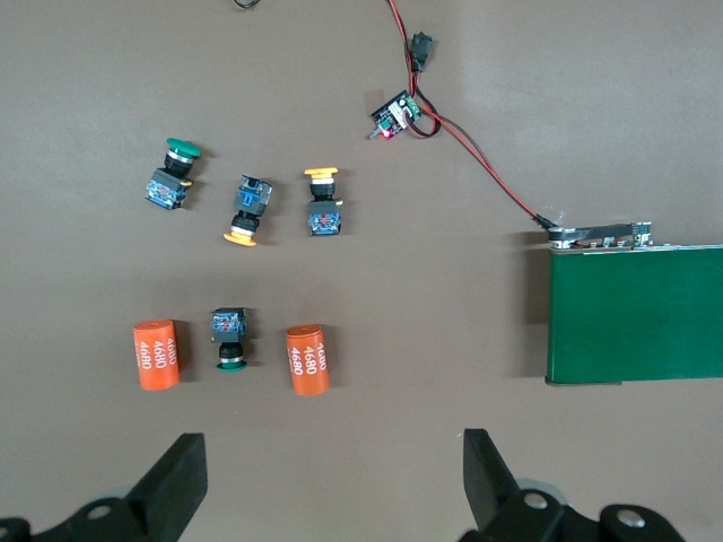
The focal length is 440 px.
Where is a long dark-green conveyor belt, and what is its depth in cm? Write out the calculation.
Location: (635, 313)
Endpoints: (634, 224), (634, 381)
Span in the image = 381 - 224 = 157 px
Actual span: about 17.6 cm
Depth = focal length * actual span / span in the image = 440 * 17.6 / 157 = 49.3 cm
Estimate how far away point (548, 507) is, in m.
0.10
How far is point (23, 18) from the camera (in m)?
0.50
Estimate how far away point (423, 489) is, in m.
0.61
